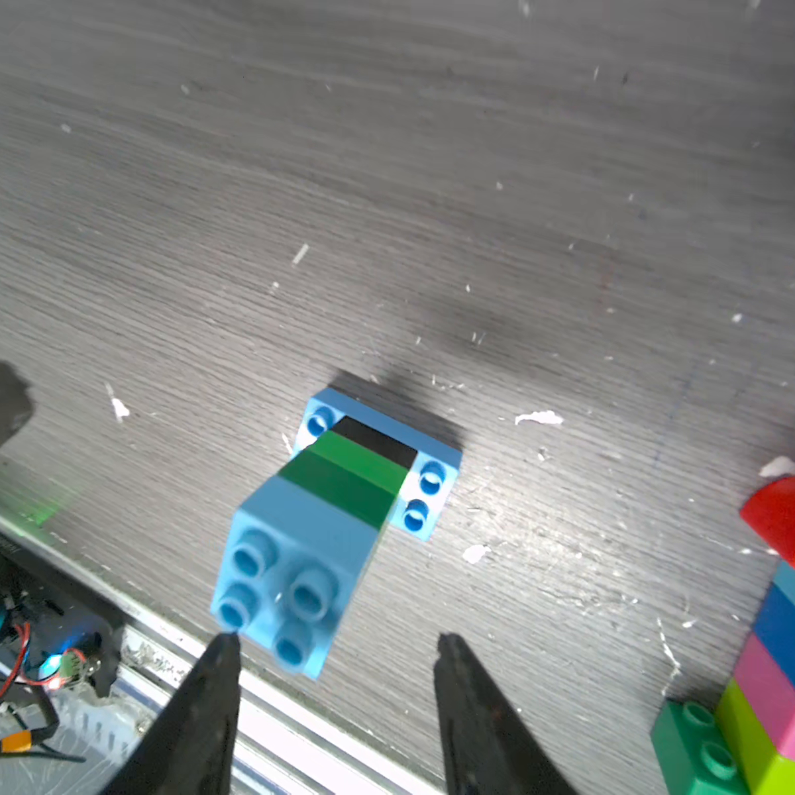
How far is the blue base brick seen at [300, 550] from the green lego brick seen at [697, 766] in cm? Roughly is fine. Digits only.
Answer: 16
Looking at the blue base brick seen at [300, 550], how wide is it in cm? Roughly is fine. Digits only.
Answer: 3
